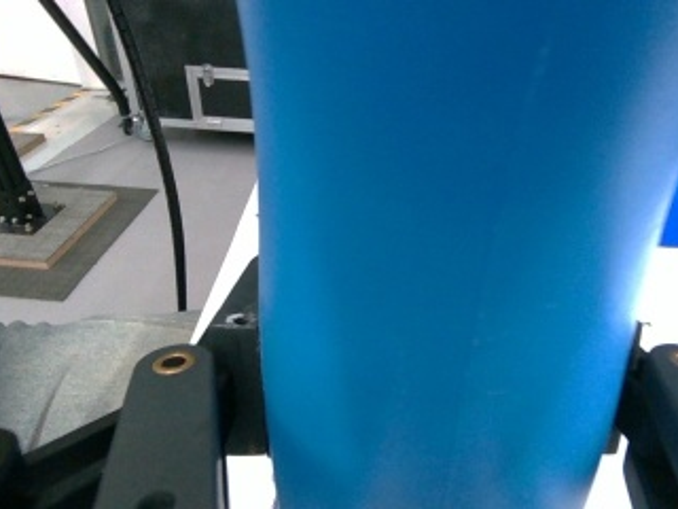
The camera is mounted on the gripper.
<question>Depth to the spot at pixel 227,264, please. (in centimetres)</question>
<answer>29.7</answer>
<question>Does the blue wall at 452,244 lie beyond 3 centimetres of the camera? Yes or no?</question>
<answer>yes</answer>
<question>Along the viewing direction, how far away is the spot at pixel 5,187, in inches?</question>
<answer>54.5</answer>
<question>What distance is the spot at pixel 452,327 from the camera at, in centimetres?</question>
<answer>5.2</answer>
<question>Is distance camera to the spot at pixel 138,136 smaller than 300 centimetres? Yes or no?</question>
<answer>yes</answer>
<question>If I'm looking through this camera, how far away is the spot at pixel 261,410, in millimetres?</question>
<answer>80</answer>
